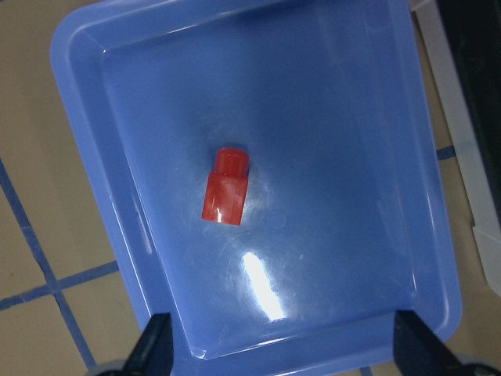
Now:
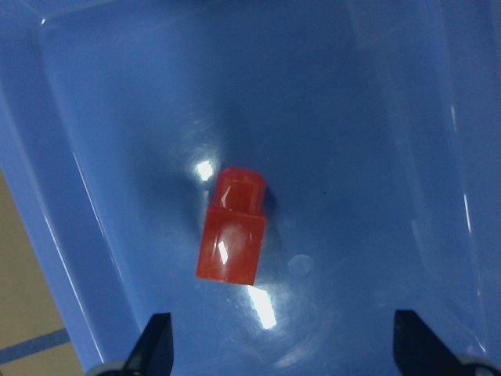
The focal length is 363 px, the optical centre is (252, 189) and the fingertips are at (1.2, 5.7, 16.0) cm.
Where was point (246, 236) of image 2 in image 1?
[234, 192]
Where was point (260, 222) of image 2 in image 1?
[244, 183]
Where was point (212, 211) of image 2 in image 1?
[212, 175]
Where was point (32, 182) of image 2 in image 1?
[98, 159]
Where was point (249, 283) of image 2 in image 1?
[236, 224]
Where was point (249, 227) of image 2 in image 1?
[236, 186]
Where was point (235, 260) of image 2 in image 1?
[226, 208]
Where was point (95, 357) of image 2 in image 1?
[136, 287]
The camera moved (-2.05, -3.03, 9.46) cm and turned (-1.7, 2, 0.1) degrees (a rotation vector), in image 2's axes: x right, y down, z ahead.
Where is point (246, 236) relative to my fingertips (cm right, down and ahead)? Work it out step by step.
In image 1: (234, 192)
Lens distortion: small
Corrected for the turn = (234, 192) rotated by (1.7, -2, -0.1) degrees = (221, 181)
Shift in y = 181 − 236 = -55 px
Pixels from centre = 181 − 189 = -8 px
Depth = (focal length × move down − pixels from centre × move ahead) ÷ shift = (363 × (-3.03) − (-8) × 9.46) ÷ (-55) = (-1099.89 − (-75.68)) ÷ (-55) = -1024.21 ÷ (-55) = 18.6 cm
Right of the camera = (x − centre x) × depth ÷ focal length = (246 − 252) × 18.6 ÷ 363 = -0.3 cm
Down from the camera = (y − centre y) × depth ÷ focal length = (236 − 189) × 18.6 ÷ 363 = 2.4 cm
Offset = (right, down, depth) − fingertips = (-0.3, 2.4, 18.6) − (1.2, 5.7, 16.0) = (-1.5, -3.3, 2.6) cm
Between the fingers? no
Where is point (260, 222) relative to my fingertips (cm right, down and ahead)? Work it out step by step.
In image 1: (244, 183)
Lens distortion: small
Corrected for the turn = (244, 183) rotated by (1.7, -2, -0.1) degrees = (231, 172)
Shift in y = 172 − 222 = -50 px
Pixels from centre = 172 − 189 = -17 px
Depth = (focal length × move down − pixels from centre × move ahead) ÷ shift = (363 × (-3.03) − (-17) × 9.46) ÷ (-50) = (-1099.89 − (-160.82)) ÷ (-50) = -939.07 ÷ (-50) = 18.8 cm
Right of the camera = (x − centre x) × depth ÷ focal length = (260 − 252) × 18.8 ÷ 363 = 0.4 cm
Down from the camera = (y − centre y) × depth ÷ focal length = (222 − 189) × 18.8 ÷ 363 = 1.7 cm
Offset = (right, down, depth) − fingertips = (0.4, 1.7, 18.8) − (1.2, 5.7, 16.0) = (-0.8, -4.0, 2.8) cm
Between the fingers? no
